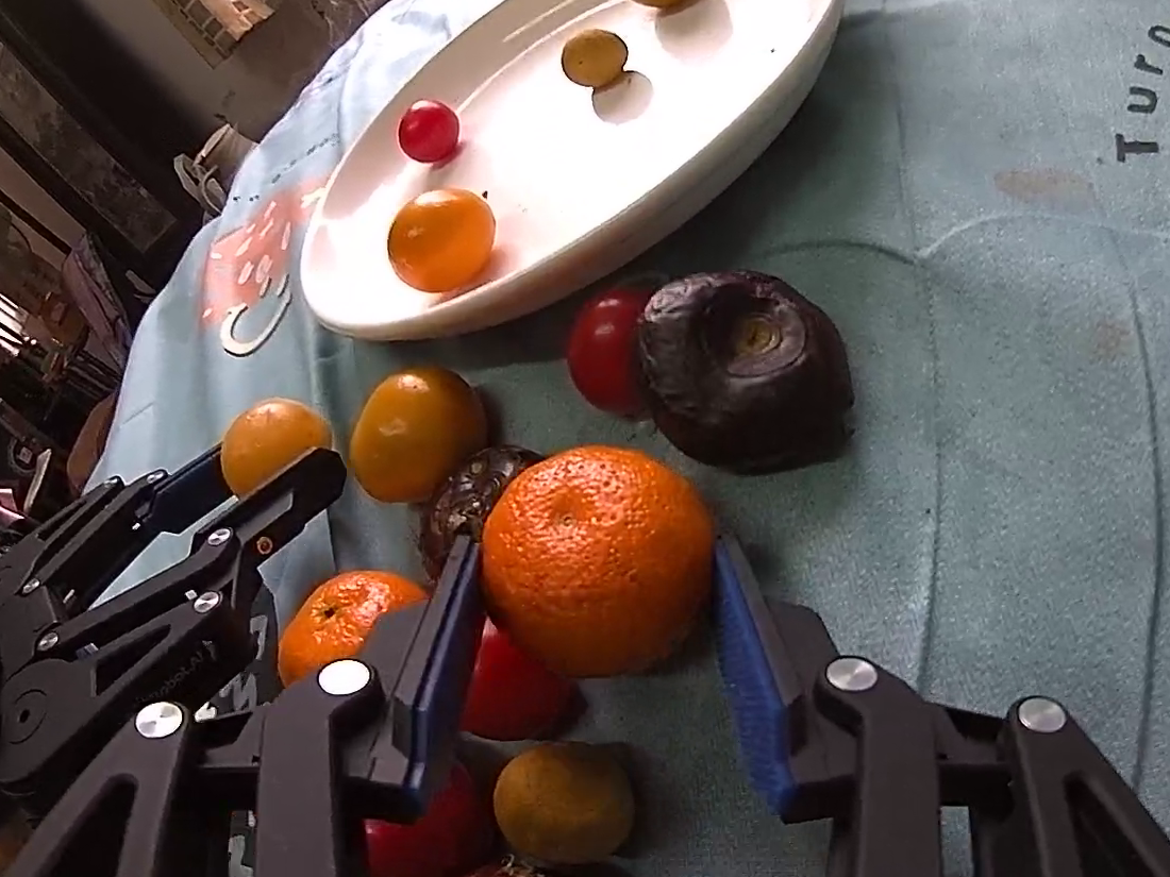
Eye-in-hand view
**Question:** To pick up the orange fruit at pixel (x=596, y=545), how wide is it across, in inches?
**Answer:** Maybe 1.6 inches.

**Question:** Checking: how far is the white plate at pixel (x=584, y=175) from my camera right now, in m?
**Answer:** Depth: 0.224 metres.

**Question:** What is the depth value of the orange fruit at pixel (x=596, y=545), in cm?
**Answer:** 10.5 centimetres.

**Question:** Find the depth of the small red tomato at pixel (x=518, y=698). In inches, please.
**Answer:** 4.9 inches or so.

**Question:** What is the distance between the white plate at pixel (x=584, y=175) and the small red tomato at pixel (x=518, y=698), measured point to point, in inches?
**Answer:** That's roughly 6.8 inches.

